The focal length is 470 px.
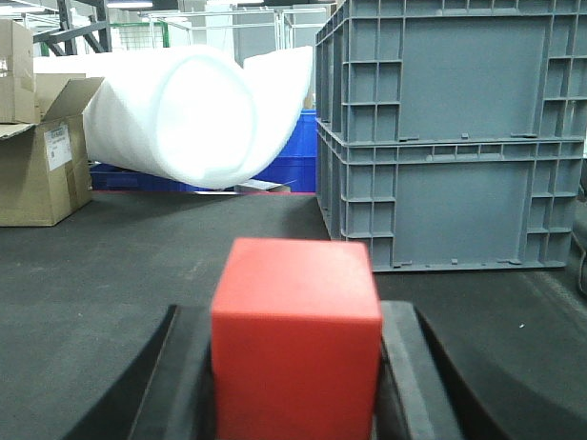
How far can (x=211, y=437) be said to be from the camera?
0.357ft

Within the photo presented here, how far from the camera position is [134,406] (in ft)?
0.263

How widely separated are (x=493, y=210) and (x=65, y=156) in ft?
3.403

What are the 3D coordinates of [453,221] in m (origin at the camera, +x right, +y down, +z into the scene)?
(0.281, 0.002, 0.838)

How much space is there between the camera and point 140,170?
134.3 centimetres

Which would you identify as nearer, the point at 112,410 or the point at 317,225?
the point at 112,410

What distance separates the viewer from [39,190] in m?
1.154

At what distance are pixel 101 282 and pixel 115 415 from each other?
833mm

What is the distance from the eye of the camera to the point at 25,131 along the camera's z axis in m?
1.118

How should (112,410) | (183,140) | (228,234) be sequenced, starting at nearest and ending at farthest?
(112,410)
(228,234)
(183,140)

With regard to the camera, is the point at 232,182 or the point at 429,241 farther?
the point at 232,182

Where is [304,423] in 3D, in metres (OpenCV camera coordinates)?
(0.002, 0.042, 0.100)

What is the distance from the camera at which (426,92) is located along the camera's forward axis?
77.7 centimetres

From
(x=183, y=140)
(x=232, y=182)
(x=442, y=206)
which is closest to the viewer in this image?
(x=442, y=206)

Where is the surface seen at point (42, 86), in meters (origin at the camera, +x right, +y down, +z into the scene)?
(-0.603, -0.323, 1.135)

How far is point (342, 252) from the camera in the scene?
4.22 inches

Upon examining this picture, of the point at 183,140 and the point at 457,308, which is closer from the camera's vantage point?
the point at 457,308

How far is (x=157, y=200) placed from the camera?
1395mm

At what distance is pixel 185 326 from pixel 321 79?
108.7 cm

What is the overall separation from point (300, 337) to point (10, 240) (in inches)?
46.44

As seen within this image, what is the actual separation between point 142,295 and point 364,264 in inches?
29.55

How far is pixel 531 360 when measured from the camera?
606 millimetres

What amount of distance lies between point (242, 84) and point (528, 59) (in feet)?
2.472
